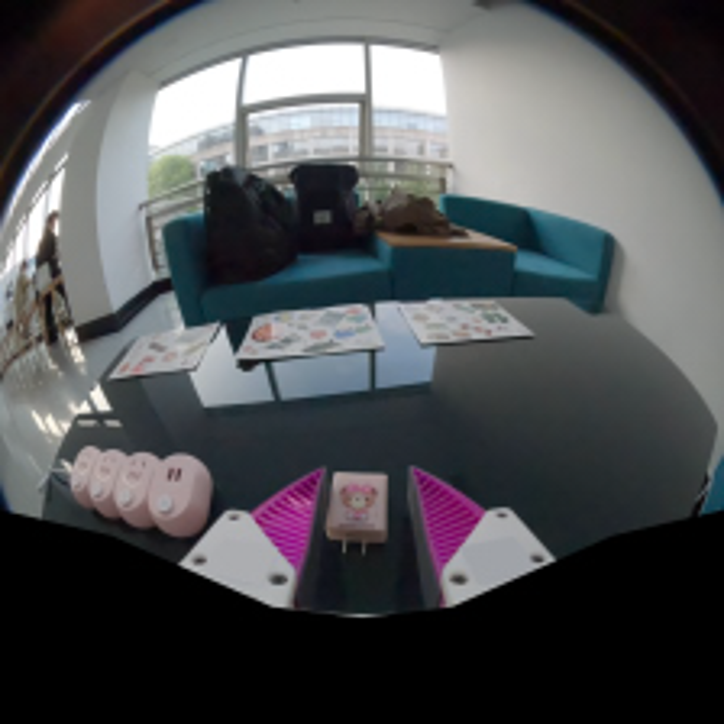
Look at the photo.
1. Need depth of point <176, 366> from the camera. Use m. Roughly is fine. Reply in plain English.
The camera sees point <176, 366> at a depth of 0.37 meters.
2. Need depth of point <538, 454> from the camera. Use m. Roughly is fine. Reply in plain English.
The camera sees point <538, 454> at a depth of 0.22 meters.
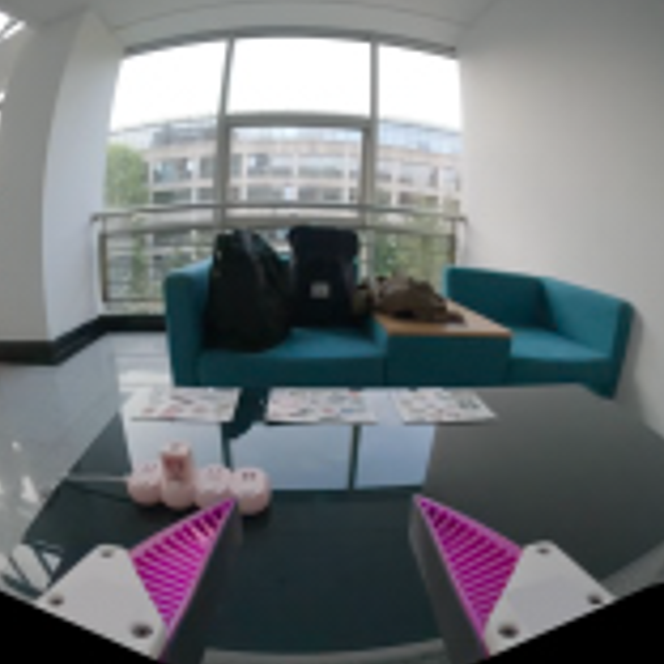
3. Need depth of point <525, 249> from the camera. Use m. Roughly is fine. Reply in plain English.
The camera sees point <525, 249> at a depth of 2.13 meters.
4. Need depth of point <261, 640> from the camera. Use m. Roughly is fine. Reply in plain English.
The camera sees point <261, 640> at a depth of 0.25 meters.
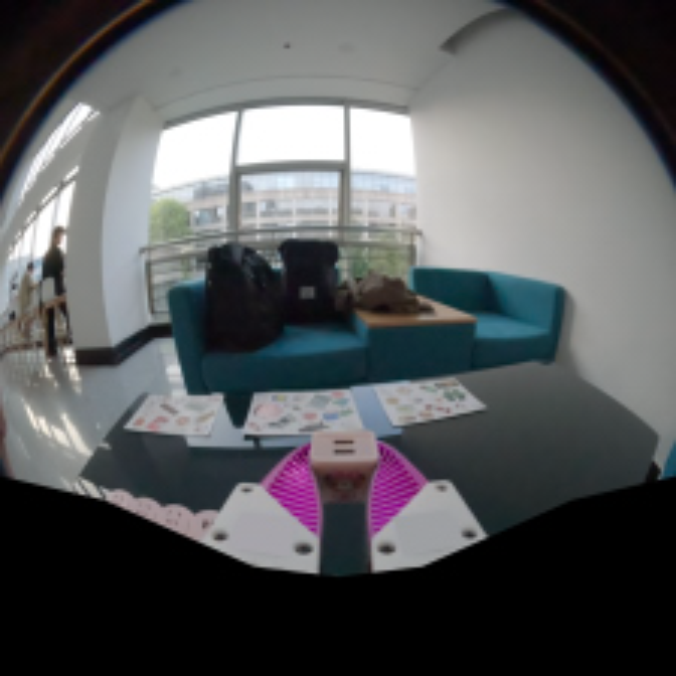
5. Need depth of point <342, 420> from the camera. Use m. Roughly is fine. Reply in plain English.
The camera sees point <342, 420> at a depth of 0.48 meters.
6. Need depth of point <291, 131> from the camera. Use m. Roughly is fine. Reply in plain English.
The camera sees point <291, 131> at a depth of 2.40 meters.
